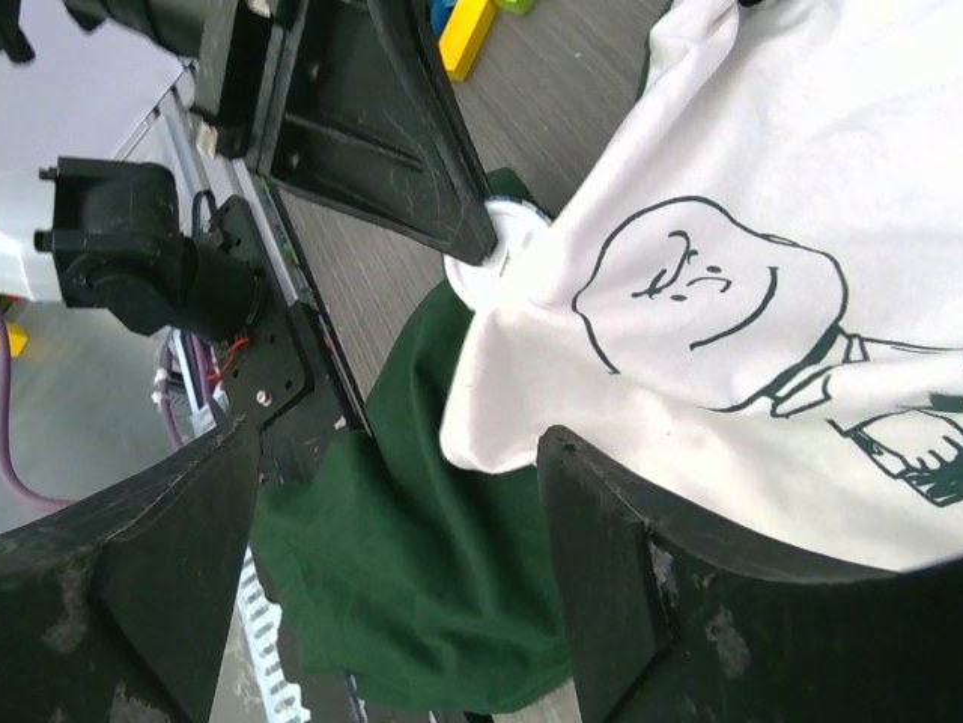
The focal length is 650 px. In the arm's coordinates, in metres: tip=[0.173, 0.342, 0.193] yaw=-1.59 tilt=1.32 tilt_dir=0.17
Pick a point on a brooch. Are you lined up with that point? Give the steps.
Brooch: at (501, 244)
Going straight down, the gripper lands at: (625, 519)
Error right in the picture ~ 0.003 m
Error up in the picture ~ 0.078 m
Picture right, in the arm's axes = (cos(yaw), sin(yaw)) = (cos(-1.59), sin(-1.59)) = (-0.019, -1.000)
Picture up, in the arm's axes = (-sin(yaw), cos(yaw)) = (1.000, -0.019)
Move = error right * picture right + error up * picture up = 0.003 * (-0.019, -1.000) + 0.078 * (1.000, -0.019) = (0.078, -0.004) m
Goal = tip + move = (0.173, 0.342) + (0.078, -0.004) = (0.251, 0.338) m
Length of the move = sqrt(0.078**2 + (-0.004)**2) = 0.078 m
Lined up (within 0.02 m)? 0.078 >= 0.02, so no
